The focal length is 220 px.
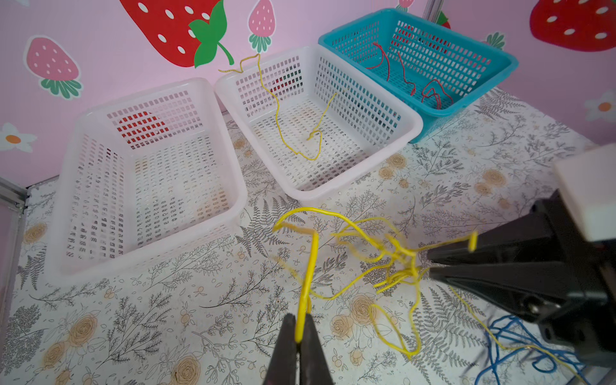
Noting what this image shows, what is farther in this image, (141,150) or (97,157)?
(141,150)

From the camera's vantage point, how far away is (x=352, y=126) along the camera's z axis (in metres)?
0.486

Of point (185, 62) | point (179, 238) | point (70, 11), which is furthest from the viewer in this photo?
point (185, 62)

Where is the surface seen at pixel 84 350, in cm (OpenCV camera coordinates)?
(-31.6, 20.2, 31.5)

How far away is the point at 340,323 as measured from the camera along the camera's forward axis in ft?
1.027

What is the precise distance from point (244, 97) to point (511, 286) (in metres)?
0.522

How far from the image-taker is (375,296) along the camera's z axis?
0.328 meters

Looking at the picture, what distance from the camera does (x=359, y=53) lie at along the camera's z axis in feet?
1.960

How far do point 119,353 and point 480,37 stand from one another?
40.79 inches

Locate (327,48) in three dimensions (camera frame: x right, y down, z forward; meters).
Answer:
(0.065, -0.329, 0.492)

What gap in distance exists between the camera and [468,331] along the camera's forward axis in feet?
0.980

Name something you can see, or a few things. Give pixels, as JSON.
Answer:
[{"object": "yellow cables", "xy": [393, 263]}]

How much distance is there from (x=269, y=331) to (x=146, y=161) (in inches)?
17.18

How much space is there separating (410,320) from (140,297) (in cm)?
41.9

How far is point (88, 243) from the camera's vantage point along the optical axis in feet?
1.061

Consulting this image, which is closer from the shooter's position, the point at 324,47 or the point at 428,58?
the point at 324,47

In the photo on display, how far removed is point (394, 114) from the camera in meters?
0.393

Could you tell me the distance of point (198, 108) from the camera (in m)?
0.489
